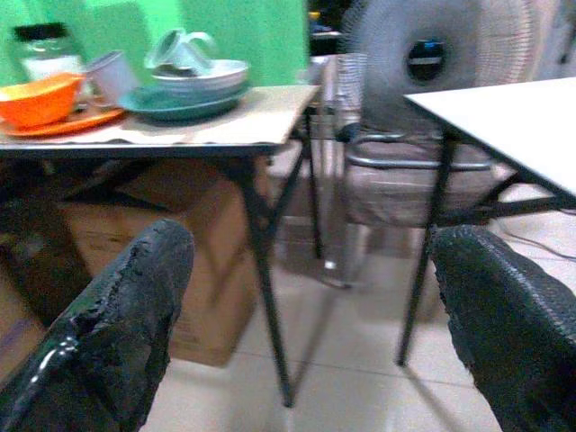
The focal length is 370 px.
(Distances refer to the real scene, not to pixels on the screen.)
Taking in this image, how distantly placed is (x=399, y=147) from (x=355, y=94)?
0.640ft

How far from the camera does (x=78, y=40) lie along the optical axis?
82.4 centimetres

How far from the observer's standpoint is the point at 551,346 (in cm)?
6.0

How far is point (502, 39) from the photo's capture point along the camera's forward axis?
806mm

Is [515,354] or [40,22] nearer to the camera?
[515,354]

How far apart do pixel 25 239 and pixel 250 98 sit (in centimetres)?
79.5

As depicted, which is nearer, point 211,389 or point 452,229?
point 452,229

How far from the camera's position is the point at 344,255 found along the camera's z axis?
1078 millimetres

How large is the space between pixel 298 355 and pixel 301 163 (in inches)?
19.39

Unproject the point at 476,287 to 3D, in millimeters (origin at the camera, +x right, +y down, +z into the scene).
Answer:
(42, 16, 80)

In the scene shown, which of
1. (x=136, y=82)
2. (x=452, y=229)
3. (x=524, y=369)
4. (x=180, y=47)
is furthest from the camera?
(x=136, y=82)

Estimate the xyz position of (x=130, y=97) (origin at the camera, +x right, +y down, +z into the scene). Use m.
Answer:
(-0.273, -0.202, 0.632)

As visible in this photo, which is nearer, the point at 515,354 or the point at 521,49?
the point at 515,354

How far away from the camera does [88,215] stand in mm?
823

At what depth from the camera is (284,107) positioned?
59.1 cm

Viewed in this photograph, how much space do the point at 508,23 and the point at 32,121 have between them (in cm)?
96.6

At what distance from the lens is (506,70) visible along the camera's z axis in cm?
82.6

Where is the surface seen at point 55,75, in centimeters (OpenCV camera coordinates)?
(-45.0, -26.9, 70.5)

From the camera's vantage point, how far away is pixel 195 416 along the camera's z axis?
83.7 cm

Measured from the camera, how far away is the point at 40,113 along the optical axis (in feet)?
1.965

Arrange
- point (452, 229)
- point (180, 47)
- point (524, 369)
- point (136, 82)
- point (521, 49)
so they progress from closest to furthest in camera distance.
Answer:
1. point (524, 369)
2. point (452, 229)
3. point (180, 47)
4. point (136, 82)
5. point (521, 49)

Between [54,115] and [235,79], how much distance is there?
322 mm
